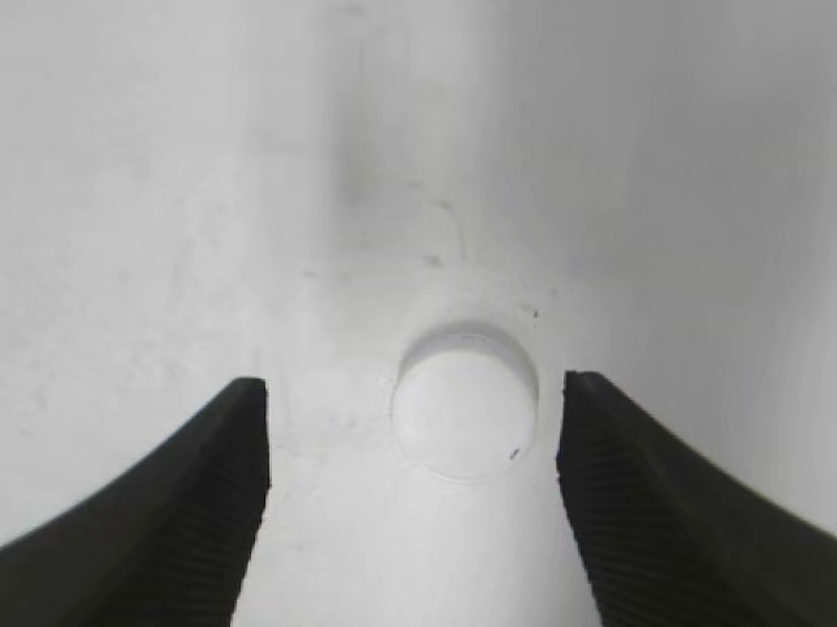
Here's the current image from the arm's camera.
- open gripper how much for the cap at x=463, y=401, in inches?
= 1.6
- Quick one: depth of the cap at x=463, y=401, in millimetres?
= 179
